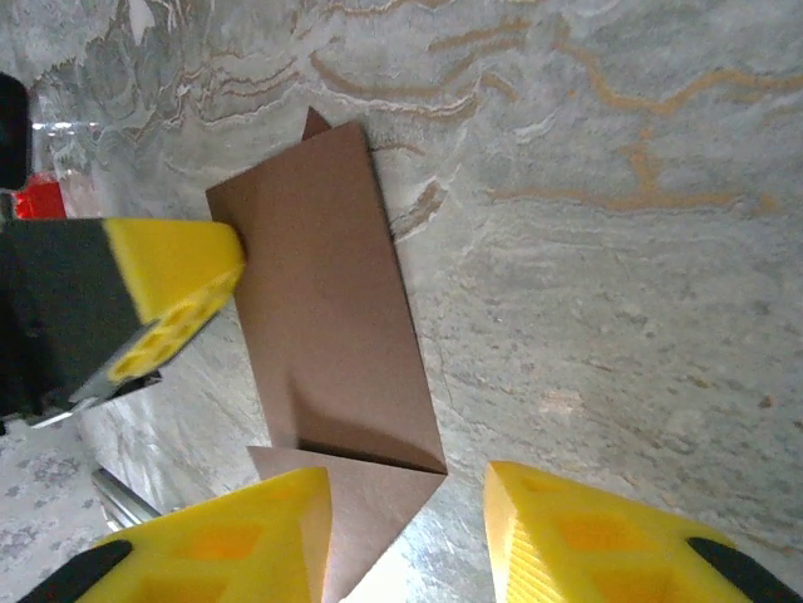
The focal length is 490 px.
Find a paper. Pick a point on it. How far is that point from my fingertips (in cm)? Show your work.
Where the fingertips would meet: pixel (408, 487), depth ≈ 9.3 cm
Paper: pixel (321, 300), depth ≈ 15.0 cm
Forward = object depth − fingertip depth = 15.0 − 9.3 = 5.7 cm
Right of the fingertips ≈ -2.6 cm
Down from the fingertips ≈ -3.6 cm
Straight-line distance = √(forward² + right² + down²) = √(5.7² + (-2.6)² + (-3.6)²) = 7.2 cm
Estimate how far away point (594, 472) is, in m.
0.102
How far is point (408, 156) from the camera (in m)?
0.112
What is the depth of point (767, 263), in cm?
7.1
